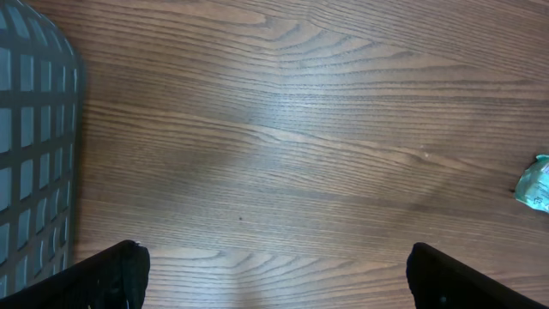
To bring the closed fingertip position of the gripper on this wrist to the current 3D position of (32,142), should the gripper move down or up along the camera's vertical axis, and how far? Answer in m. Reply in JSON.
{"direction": "up", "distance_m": 0.043}

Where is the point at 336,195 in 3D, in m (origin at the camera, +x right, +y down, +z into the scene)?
(0.079, 0.051, 0.361)

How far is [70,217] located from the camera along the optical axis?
298mm

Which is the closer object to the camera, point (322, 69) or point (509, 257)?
point (322, 69)

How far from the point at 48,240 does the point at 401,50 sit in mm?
421

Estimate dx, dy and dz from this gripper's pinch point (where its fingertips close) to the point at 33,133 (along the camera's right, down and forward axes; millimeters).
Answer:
(-172, -49, 102)

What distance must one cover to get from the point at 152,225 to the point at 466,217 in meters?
0.429

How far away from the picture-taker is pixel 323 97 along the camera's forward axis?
13.15 inches

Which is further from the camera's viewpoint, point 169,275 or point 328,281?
point 328,281

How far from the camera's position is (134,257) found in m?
0.092

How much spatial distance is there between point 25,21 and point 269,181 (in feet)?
0.838

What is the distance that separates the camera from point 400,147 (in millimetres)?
362

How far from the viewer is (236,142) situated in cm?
32.8

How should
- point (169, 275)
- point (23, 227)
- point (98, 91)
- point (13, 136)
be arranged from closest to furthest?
point (13, 136), point (23, 227), point (98, 91), point (169, 275)

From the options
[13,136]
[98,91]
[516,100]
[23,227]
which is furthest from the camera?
[516,100]

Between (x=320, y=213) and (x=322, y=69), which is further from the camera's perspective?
(x=320, y=213)

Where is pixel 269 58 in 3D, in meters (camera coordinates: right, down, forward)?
(-0.006, -0.110, 0.316)

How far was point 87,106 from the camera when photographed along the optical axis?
296 mm

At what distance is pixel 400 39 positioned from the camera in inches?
13.22

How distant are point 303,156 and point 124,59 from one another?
225mm

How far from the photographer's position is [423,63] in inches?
13.63

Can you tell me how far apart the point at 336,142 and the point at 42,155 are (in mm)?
290

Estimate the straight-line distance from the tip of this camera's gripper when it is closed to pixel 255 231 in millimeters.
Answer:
266

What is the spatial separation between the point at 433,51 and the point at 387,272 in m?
0.303

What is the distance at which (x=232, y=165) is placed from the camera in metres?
0.332

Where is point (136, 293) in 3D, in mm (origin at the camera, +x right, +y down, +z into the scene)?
(-48, 47, 95)

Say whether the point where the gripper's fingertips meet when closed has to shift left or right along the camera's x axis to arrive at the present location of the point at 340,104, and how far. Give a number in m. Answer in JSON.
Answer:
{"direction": "right", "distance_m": 0.079}
